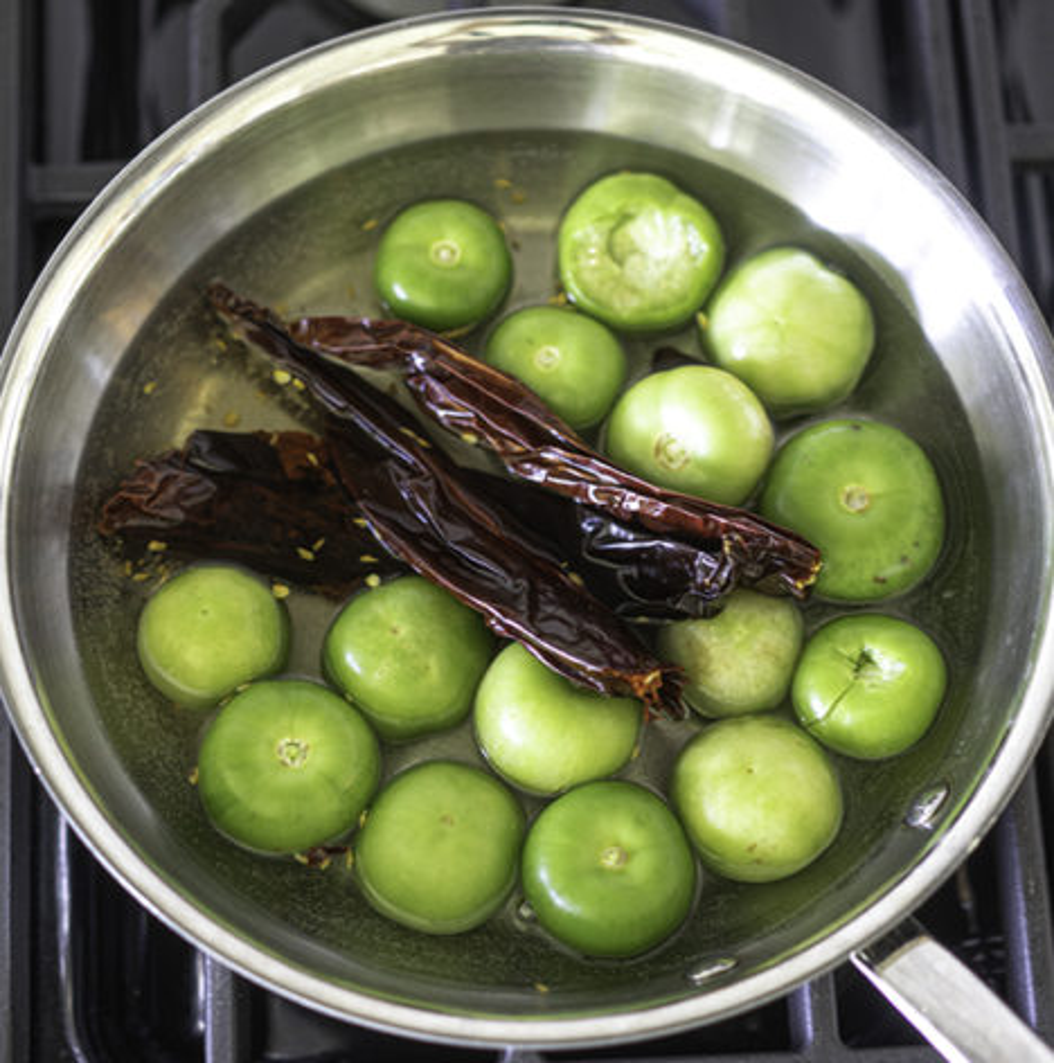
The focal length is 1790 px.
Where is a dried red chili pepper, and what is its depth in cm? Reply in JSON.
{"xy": [552, 449], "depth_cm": 49.7}
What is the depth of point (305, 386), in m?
0.522
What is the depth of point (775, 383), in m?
0.517
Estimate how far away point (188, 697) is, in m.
0.497
